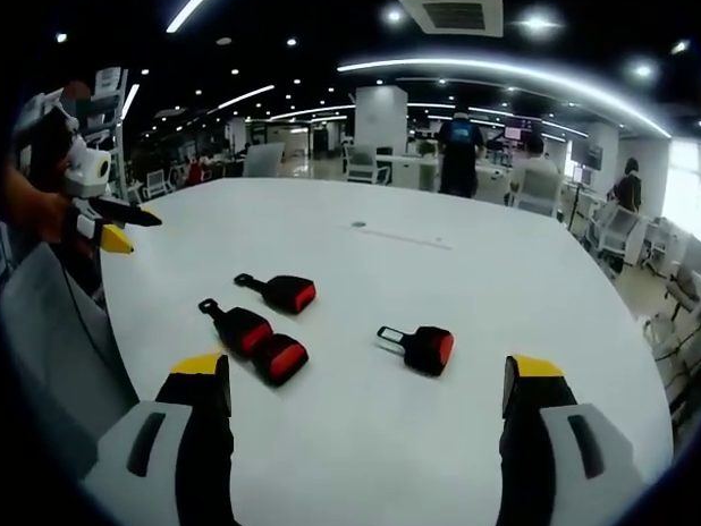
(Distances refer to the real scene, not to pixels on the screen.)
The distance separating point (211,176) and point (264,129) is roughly 93.4 inches.
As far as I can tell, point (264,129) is 217.7 inches from the camera.
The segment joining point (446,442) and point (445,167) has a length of 109.1 inches.
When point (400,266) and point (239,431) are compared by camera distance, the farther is point (400,266).
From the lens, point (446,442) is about 6.1 inches away.
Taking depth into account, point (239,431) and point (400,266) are 14.9 inches apart.
